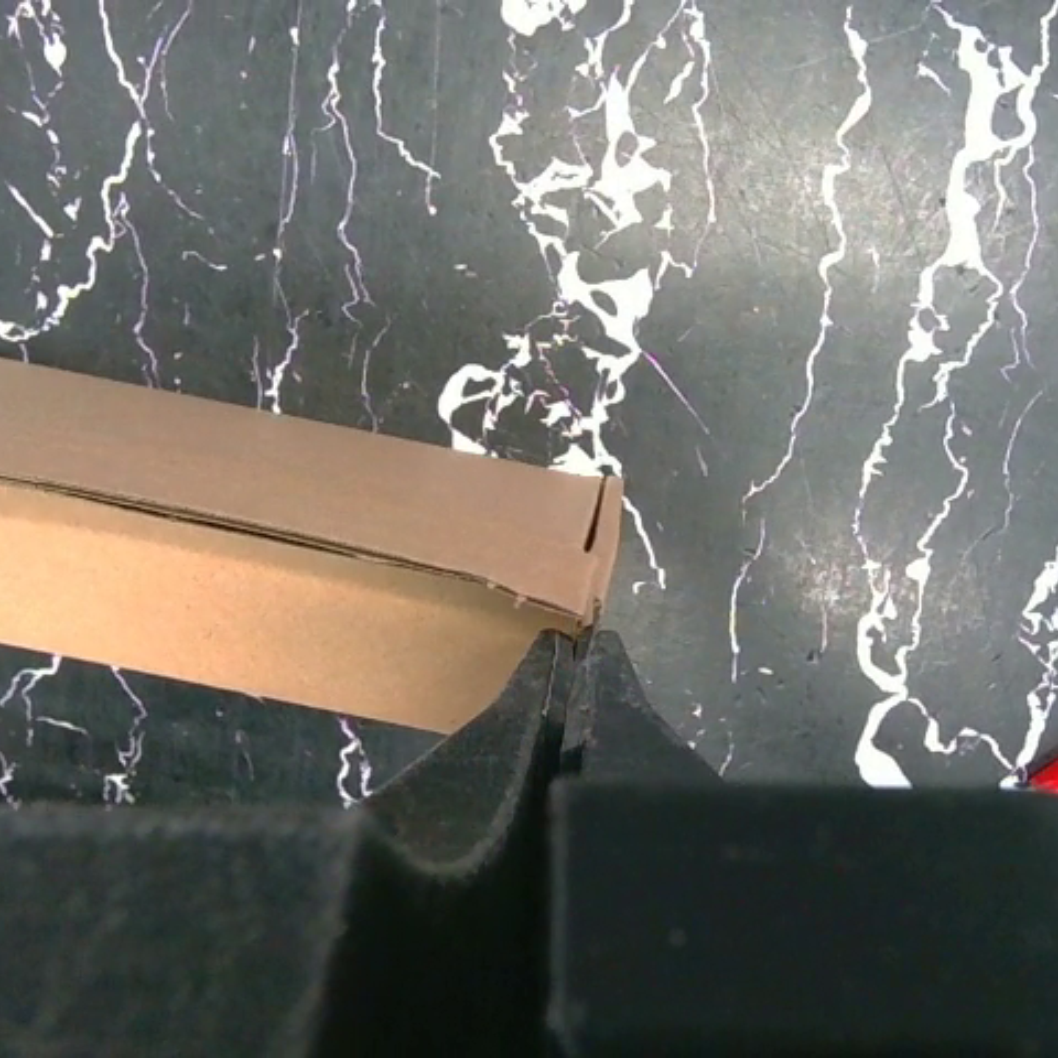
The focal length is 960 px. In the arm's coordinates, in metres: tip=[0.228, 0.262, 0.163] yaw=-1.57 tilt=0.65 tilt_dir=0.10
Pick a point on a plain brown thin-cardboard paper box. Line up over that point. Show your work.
Plain brown thin-cardboard paper box: at (150, 530)
Going straight down, the gripper lands at: (628, 487)
Offset right in the picture ≈ -0.072 m
Offset up in the picture ≈ 0.017 m, ignoring height (the point only appears below the landing spot because of the viewpoint)
Picture right, in the arm's axes = (cos(yaw), sin(yaw)) = (cos(-1.57), sin(-1.57)) = (0.001, -1.000)
Picture up, in the arm's axes = (-sin(yaw), cos(yaw)) = (1.000, 0.001)
Move = offset right * picture right + offset up * picture up = -0.072 * (0.001, -1.000) + 0.017 * (1.000, 0.001) = (0.017, 0.072) m
Goal = tip + move = (0.228, 0.262) + (0.017, 0.072) = (0.245, 0.334) m
Length of the move = sqrt(0.017^2 + 0.072^2) = 0.074 m
Already lined up (within 0.02 m)? 0.074 >= 0.02, so no
